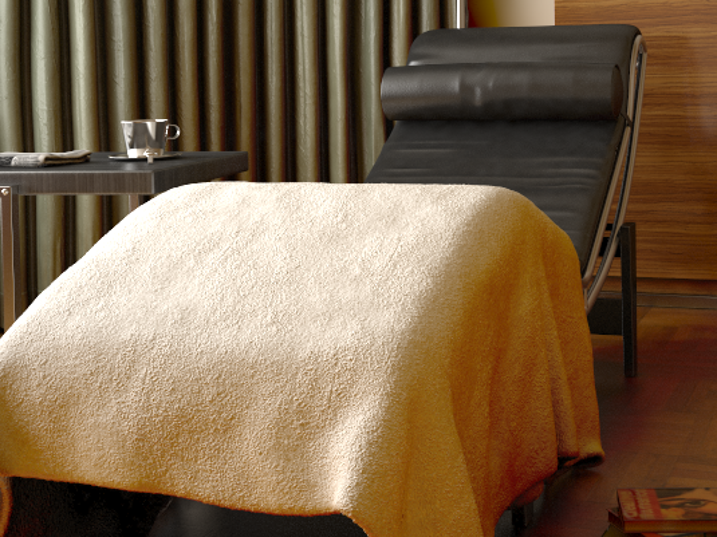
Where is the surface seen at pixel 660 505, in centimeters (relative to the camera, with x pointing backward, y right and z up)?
(-168, 42, -33)

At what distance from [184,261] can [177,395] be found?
26 centimetres

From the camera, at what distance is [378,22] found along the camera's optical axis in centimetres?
358

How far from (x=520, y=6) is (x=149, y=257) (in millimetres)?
2401

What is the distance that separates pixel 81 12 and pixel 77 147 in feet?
1.21

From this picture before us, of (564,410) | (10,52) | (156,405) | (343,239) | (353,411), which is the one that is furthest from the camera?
(10,52)

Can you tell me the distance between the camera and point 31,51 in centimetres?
326

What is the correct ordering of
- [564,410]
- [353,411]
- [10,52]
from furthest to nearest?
[10,52] > [564,410] > [353,411]

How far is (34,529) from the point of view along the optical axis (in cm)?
175

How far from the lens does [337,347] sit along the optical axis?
1.46m

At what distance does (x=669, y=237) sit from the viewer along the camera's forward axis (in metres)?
3.32

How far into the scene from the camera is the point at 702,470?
2039 mm

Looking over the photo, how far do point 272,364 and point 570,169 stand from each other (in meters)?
1.25

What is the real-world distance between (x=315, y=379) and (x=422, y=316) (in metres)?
0.15

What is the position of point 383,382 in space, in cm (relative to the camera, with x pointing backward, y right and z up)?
(-142, 3, -13)

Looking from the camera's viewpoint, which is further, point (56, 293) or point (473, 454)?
point (56, 293)

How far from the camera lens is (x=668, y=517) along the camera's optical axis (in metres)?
1.64

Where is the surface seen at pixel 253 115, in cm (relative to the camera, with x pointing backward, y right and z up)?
(-356, -31, 46)

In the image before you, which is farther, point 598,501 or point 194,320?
point 598,501

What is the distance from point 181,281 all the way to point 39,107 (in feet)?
5.82

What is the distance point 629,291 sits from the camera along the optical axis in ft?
8.55

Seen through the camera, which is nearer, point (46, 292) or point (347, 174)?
point (46, 292)

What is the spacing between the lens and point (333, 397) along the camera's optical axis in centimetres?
144
